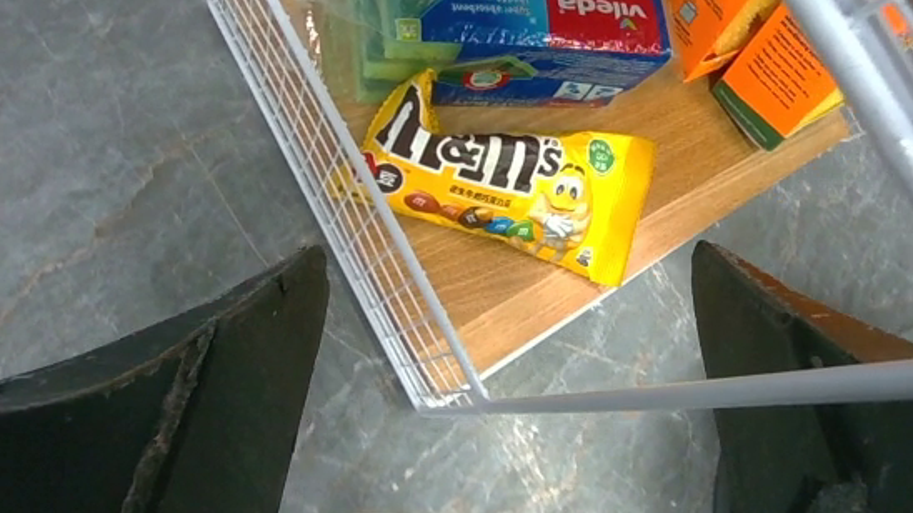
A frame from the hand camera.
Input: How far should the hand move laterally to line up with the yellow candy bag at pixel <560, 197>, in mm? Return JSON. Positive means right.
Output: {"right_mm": 21}
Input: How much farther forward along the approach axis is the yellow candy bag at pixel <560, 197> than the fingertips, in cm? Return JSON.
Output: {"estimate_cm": 8.8}
